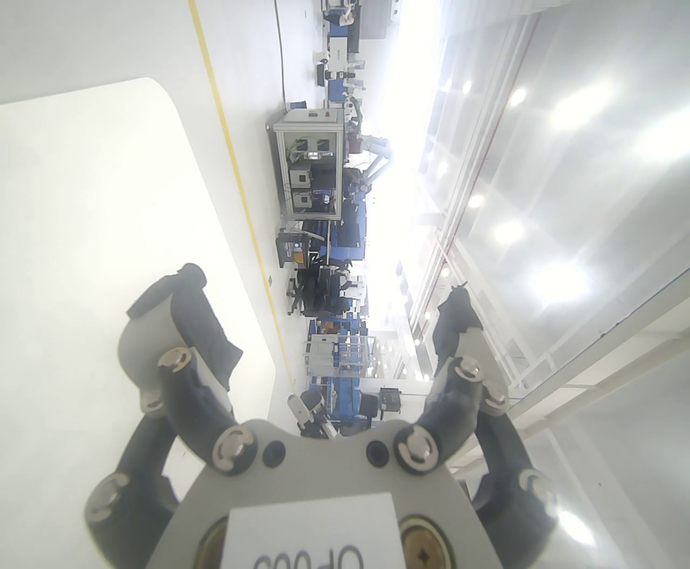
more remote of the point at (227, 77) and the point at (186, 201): the point at (227, 77)
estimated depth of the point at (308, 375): 6.83 meters
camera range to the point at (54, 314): 0.23 meters
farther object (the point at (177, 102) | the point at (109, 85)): the point at (177, 102)
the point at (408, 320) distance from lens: 7.28 meters
